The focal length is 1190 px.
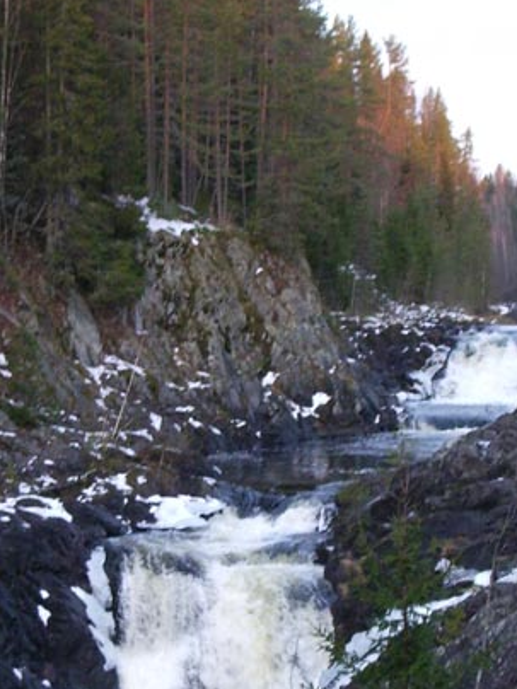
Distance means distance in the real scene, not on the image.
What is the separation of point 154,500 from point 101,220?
14.5 metres

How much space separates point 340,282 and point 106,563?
3831 centimetres

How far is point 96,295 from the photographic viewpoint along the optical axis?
38.2 m

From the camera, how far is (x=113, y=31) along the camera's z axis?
150 feet

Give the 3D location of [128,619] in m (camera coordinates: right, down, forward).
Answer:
(-2.56, 5.46, 23.04)

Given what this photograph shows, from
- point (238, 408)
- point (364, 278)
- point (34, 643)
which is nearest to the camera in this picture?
point (34, 643)

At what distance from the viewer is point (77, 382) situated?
113 ft

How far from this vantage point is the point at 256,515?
90.4 ft

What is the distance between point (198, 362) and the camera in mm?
40231

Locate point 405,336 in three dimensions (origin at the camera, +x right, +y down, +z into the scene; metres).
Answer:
(7.18, -0.32, 59.30)

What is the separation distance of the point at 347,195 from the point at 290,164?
49.5ft

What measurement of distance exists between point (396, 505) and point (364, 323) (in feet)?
122

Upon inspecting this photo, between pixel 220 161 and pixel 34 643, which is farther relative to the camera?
pixel 220 161

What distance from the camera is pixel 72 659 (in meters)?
21.7

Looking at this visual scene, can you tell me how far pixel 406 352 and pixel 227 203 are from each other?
11.8m

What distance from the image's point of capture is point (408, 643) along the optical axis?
810 centimetres

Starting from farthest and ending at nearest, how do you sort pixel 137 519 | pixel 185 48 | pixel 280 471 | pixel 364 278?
pixel 364 278 → pixel 185 48 → pixel 280 471 → pixel 137 519

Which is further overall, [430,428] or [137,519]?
[430,428]

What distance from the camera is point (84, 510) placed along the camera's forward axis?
25.4 metres

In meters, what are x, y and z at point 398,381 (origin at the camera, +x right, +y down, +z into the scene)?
(6.18, 1.66, 53.21)

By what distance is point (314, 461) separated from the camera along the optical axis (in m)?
35.6

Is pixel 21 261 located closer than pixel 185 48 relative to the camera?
Yes

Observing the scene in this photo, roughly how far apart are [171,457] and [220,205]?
63.4 feet
